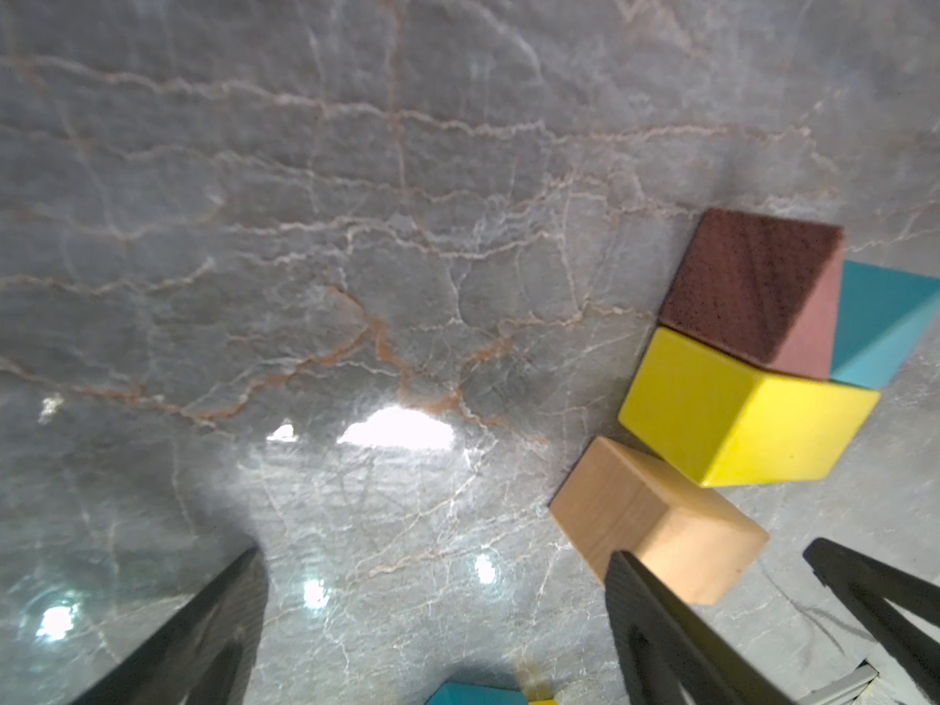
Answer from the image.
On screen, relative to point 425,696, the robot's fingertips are higher.
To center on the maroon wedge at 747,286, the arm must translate right.
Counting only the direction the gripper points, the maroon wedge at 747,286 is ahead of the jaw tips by 1 in.
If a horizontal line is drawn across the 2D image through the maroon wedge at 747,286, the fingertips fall below it.
